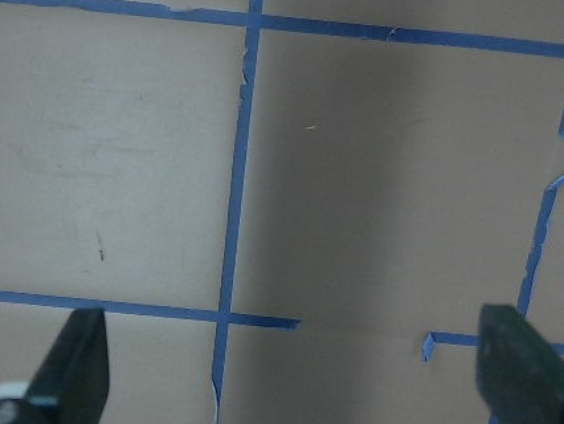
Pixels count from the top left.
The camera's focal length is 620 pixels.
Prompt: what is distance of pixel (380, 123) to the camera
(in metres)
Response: Pixel (380, 123) has a depth from the camera of 0.460 m.

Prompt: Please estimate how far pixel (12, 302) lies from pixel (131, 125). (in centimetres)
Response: distance from pixel (12, 302) to pixel (131, 125) is roughly 18.1 cm

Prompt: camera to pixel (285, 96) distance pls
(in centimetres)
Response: The distance between the lens and pixel (285, 96) is 45.1 cm.

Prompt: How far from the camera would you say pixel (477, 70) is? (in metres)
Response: Pixel (477, 70) has a depth from the camera of 0.450 m.

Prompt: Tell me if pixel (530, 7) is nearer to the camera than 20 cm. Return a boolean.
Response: False

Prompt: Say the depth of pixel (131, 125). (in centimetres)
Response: In this image, the depth of pixel (131, 125) is roughly 45.4 cm.

